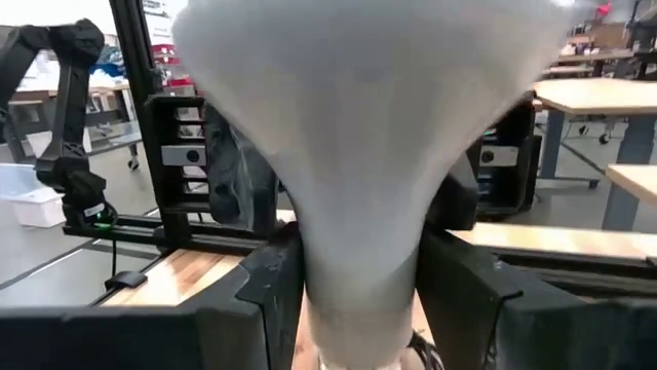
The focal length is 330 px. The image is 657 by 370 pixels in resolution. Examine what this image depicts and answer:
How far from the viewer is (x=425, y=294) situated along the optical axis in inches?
3.75

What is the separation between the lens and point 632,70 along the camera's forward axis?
10.196ft

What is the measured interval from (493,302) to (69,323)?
65 millimetres

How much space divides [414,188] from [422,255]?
0.021 metres

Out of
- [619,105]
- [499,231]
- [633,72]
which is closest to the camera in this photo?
[499,231]

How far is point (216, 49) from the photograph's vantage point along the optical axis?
0.229 feet

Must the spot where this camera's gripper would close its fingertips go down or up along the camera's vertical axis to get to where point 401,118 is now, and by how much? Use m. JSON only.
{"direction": "up", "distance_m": 0.034}

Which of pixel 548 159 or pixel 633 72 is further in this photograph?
pixel 633 72

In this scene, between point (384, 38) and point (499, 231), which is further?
point (499, 231)

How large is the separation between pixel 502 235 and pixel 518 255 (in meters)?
0.079

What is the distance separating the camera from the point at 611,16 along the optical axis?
3.446 meters

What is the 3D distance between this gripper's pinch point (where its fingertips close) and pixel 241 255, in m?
0.459

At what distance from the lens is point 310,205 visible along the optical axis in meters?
0.092

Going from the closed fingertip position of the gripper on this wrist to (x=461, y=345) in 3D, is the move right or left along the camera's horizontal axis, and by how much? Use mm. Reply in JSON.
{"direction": "right", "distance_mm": 20}

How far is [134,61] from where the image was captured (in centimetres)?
47.3

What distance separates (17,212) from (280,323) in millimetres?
3018

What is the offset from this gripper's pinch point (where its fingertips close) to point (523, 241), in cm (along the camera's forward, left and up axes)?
(38.7, -28.1, -6.4)

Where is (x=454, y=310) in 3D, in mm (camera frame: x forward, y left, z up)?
(78, -30, -29)

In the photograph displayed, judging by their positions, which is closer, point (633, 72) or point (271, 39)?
point (271, 39)

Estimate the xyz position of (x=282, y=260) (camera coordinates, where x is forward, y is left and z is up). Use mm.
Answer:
(77, 10, -17)

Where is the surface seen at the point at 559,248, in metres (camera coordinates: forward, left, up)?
(0.461, -0.323, -0.087)

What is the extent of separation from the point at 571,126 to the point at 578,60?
2.139 feet

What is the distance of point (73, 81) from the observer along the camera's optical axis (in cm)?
54.8

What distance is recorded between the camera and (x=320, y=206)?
9.0cm

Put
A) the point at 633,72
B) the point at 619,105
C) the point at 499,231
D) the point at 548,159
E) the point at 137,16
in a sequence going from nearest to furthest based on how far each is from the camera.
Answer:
the point at 137,16 → the point at 499,231 → the point at 619,105 → the point at 548,159 → the point at 633,72

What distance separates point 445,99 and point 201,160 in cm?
13.4

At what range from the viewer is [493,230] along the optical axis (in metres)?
0.541
